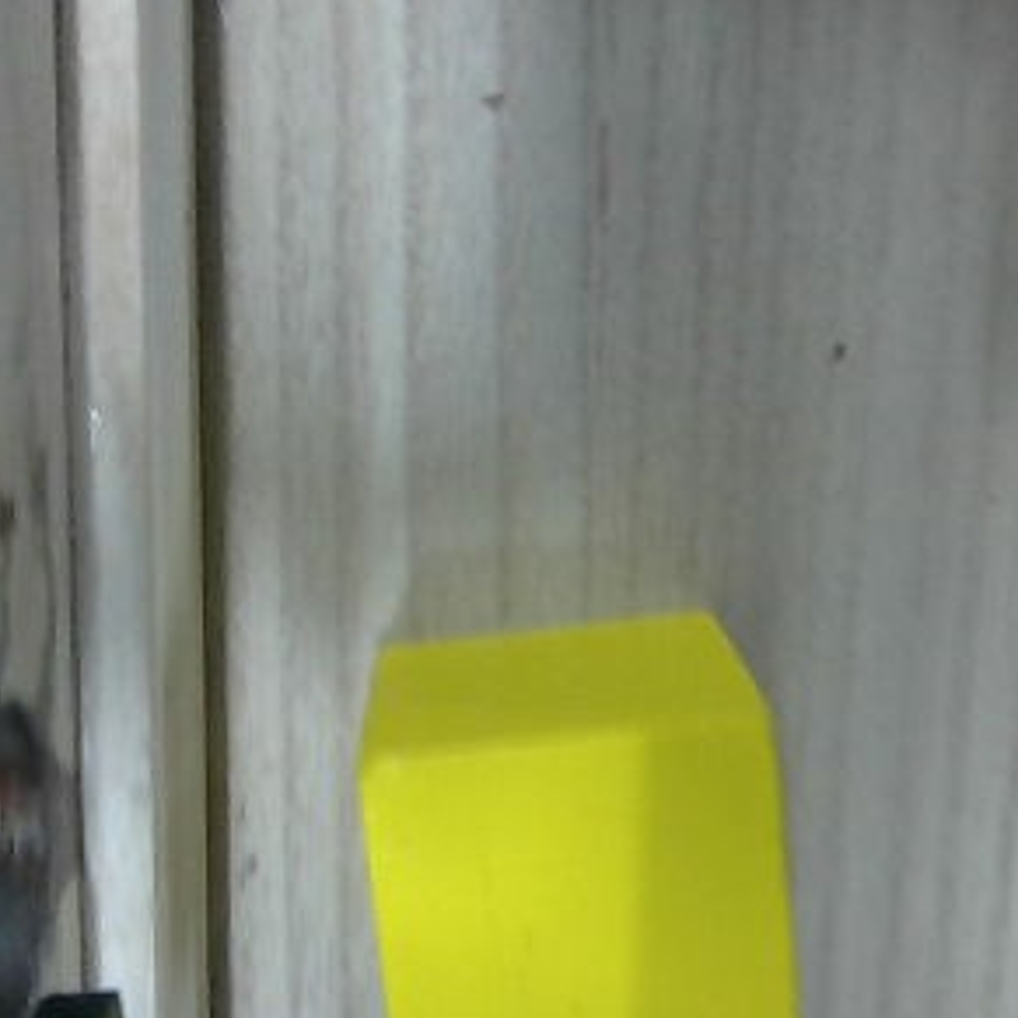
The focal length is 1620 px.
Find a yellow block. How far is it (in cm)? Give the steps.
Position in the image: (564, 785)
Endpoints: (376, 900), (783, 858)
Apparent size = √((783 − 376)² + (900 − 858)²) = 409 px
True size ≈ 4.8 cm
Distance from the camera = focal length × true size / apparent size = 1620 × 4.8 / 409 = 19.0 cm
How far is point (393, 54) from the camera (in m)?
0.221
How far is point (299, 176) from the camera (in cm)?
22.3
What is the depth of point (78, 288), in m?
0.185
